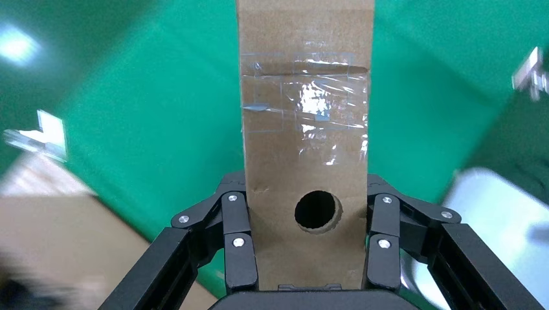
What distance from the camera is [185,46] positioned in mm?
461

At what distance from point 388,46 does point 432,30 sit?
91mm

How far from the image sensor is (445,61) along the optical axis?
503 mm

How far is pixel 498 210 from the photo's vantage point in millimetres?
501

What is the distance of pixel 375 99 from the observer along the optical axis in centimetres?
48.9

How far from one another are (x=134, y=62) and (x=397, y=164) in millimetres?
470

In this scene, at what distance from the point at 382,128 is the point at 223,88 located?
0.28 meters

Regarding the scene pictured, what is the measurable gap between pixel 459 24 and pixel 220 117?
0.47 m

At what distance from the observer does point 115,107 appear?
17.51 inches

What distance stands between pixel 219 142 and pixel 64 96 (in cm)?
24.9

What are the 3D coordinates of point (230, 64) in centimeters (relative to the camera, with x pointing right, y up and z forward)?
(-7.5, 15.6, 46.9)

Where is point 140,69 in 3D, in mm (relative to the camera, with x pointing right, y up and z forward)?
(-218, 144, 452)

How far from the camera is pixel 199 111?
46.1cm

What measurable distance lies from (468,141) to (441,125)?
5.9 centimetres

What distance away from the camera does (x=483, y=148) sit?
1.661 feet

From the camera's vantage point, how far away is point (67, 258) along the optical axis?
0.43 metres

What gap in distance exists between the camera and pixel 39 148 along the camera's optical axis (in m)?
0.43

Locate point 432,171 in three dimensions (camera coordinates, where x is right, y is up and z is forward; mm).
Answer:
(279, -23, 495)
